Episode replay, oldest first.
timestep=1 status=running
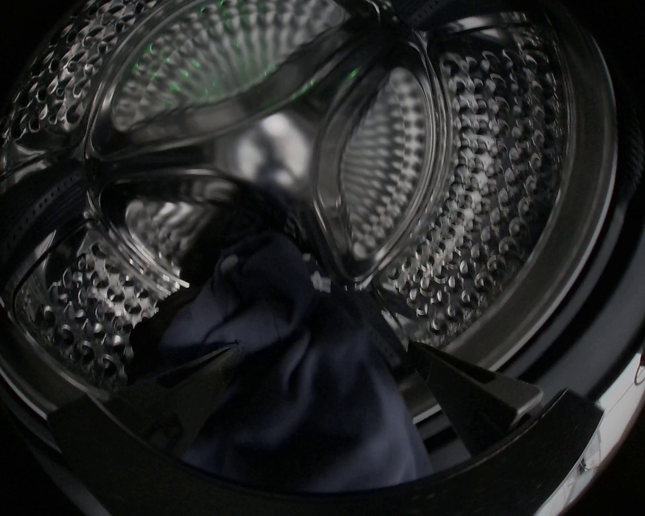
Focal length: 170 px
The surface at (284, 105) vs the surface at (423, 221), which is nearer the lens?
surface at (284, 105)

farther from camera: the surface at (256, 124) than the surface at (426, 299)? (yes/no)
no

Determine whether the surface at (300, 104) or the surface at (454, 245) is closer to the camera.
surface at (300, 104)

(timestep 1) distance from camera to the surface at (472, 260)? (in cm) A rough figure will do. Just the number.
19

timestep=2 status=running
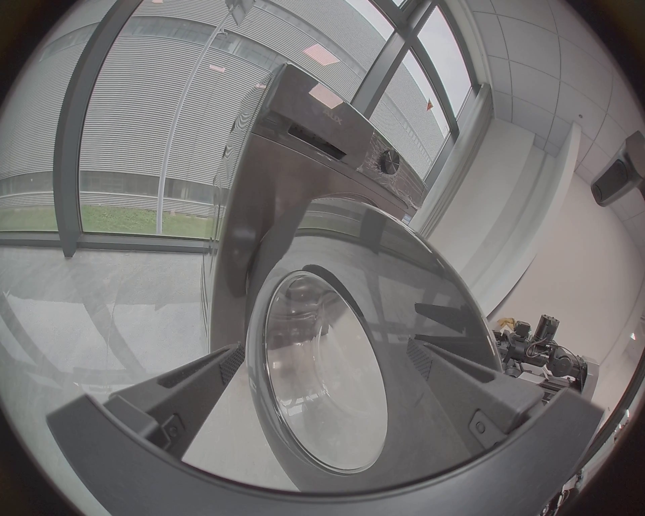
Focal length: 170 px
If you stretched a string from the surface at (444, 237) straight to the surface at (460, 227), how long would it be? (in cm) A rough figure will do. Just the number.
26

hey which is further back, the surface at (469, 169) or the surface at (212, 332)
surface at (469, 169)

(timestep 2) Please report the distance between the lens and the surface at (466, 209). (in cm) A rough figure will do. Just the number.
198

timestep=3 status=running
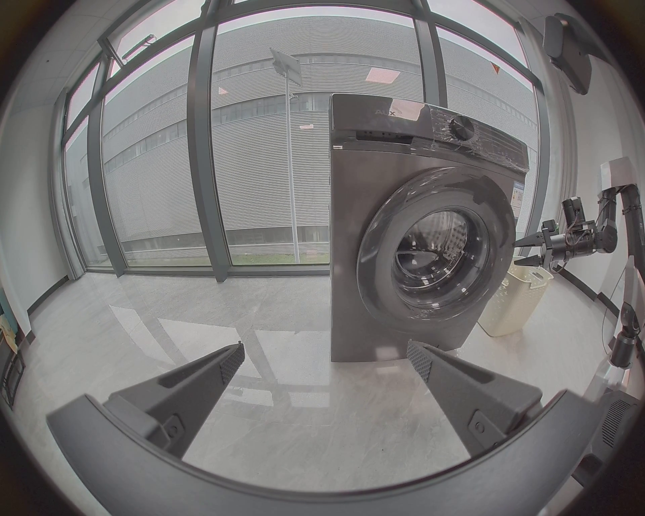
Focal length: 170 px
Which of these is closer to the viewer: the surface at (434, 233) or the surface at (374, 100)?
surface at (374, 100)

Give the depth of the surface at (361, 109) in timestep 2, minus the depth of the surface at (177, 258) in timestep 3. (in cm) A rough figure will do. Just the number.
-41

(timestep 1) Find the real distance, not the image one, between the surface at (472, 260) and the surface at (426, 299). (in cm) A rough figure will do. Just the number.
9

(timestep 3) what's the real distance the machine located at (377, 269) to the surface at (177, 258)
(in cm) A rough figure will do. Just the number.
167

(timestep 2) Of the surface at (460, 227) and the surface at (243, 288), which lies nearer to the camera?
surface at (243, 288)

